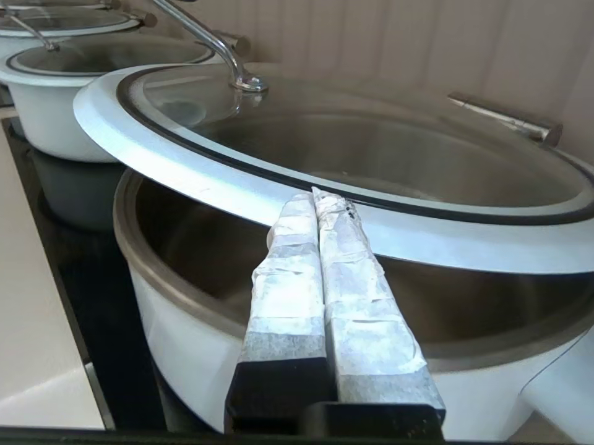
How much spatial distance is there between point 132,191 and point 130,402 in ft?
0.450

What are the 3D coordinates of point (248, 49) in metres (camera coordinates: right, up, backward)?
(-0.086, 0.305, -0.695)

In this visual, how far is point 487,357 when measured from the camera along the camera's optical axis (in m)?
0.175

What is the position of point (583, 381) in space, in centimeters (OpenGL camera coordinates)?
(13.4, -7.5, -18.9)

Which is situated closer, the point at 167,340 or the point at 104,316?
the point at 167,340

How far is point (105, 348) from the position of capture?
11.28 inches

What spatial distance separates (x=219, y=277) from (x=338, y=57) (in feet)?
1.228

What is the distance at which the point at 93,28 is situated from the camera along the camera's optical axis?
78.7cm

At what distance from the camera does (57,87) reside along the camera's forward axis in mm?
463

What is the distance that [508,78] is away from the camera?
393 millimetres

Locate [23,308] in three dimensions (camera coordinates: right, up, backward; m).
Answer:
(-0.224, -0.071, -0.315)

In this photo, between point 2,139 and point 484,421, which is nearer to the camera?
point 484,421

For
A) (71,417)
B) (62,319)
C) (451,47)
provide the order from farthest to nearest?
(451,47)
(62,319)
(71,417)

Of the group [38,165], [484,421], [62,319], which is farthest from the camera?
[38,165]

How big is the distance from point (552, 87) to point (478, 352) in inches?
11.90

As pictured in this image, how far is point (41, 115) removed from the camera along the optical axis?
496 millimetres

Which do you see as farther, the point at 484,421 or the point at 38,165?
the point at 38,165

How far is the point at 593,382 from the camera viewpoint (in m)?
0.187

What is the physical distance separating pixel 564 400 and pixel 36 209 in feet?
1.636

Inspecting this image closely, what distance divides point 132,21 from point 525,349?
3.262 ft

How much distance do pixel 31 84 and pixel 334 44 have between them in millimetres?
395

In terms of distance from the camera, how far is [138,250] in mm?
204

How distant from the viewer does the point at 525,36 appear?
370 millimetres
